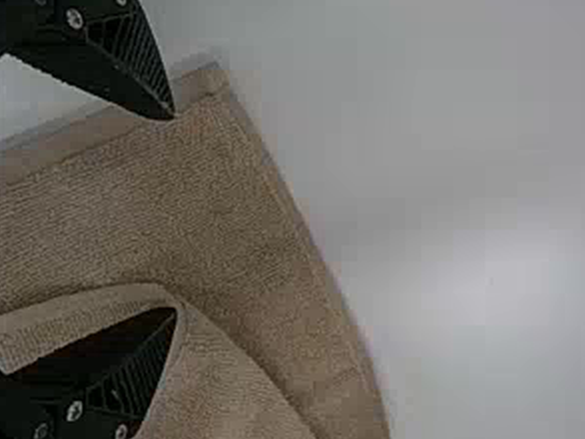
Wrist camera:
Q1. Depth-wise, which is further back, the spot at <106, 244> or the spot at <576, 140>?
A1. spot at <576, 140>

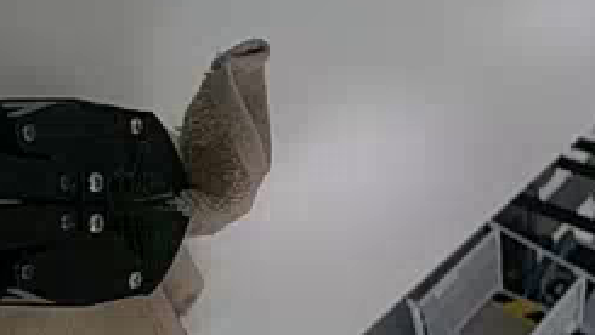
Q2. Depth-wise, which is further back, the spot at <37, 27> or the spot at <435, 285>?
A2. spot at <435, 285>

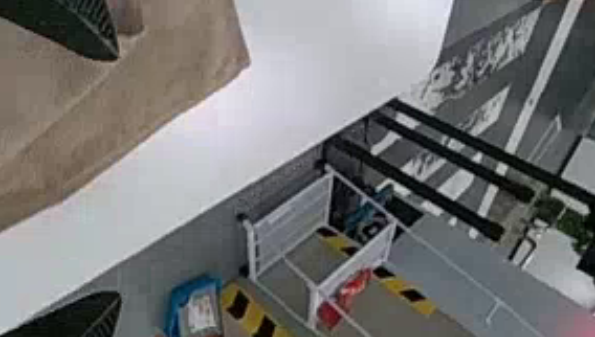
Q3. Depth-wise, which is further back, the spot at <373, 82> or the spot at <231, 287>?
A3. spot at <231, 287>

